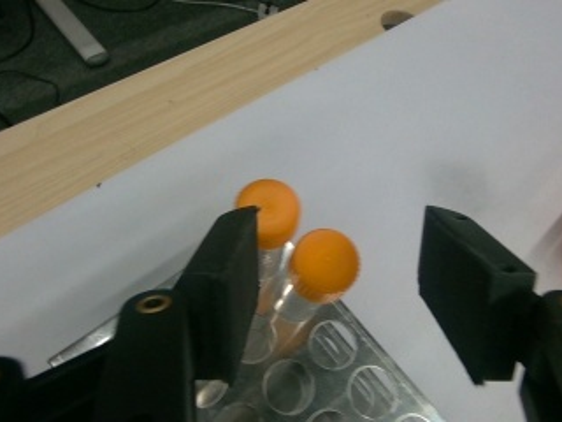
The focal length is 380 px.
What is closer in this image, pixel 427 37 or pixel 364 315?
pixel 364 315

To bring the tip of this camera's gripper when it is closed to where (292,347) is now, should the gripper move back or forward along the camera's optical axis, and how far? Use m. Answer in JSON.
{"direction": "forward", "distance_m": 0.041}

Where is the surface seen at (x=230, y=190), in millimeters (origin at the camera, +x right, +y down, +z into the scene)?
(-34, -14, 268)

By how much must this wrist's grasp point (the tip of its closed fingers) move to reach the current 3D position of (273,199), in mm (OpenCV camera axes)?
(-20, -10, 10)

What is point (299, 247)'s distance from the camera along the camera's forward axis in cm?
11.6

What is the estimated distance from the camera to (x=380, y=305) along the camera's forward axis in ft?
0.78

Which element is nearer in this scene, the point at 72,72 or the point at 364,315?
the point at 364,315

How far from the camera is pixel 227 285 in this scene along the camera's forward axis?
70 millimetres

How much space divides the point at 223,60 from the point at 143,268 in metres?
0.21

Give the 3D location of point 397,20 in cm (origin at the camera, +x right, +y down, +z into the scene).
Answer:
(12.9, -21.1, 41.1)

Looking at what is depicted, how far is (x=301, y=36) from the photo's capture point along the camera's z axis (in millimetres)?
384

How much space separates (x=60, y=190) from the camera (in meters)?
0.28

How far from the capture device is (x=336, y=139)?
0.977 feet

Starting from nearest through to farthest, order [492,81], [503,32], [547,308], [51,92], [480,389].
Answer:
[547,308], [480,389], [492,81], [503,32], [51,92]

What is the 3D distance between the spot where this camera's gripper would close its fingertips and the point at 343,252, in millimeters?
7

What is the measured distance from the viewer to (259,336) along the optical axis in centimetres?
15.4

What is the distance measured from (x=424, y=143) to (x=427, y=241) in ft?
0.76

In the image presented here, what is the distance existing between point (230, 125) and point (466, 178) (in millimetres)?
189

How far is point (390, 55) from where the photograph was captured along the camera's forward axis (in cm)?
35.1

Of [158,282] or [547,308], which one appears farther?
[158,282]

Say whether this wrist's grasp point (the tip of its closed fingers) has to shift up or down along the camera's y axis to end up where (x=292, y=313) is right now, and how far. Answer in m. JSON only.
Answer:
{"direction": "down", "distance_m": 0.035}

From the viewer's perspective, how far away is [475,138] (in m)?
0.31

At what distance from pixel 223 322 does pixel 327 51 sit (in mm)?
359

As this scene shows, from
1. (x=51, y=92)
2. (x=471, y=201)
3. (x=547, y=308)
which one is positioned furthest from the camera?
(x=51, y=92)

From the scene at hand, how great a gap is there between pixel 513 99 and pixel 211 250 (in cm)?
36.7

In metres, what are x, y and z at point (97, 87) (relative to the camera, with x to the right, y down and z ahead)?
(-0.545, -0.369, 1.161)

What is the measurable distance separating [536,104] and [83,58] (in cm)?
122.7
